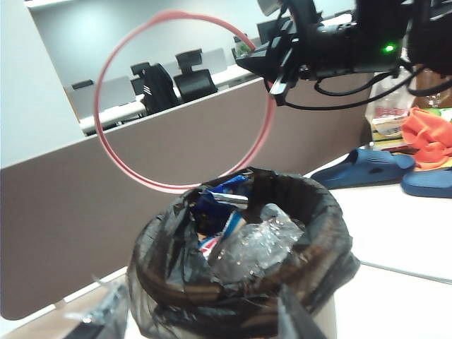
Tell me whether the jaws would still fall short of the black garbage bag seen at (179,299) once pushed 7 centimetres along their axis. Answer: yes
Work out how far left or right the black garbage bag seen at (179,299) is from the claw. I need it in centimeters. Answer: 4.0 centimetres left
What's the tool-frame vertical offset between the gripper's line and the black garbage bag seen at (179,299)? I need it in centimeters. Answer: 16.9 centimetres down
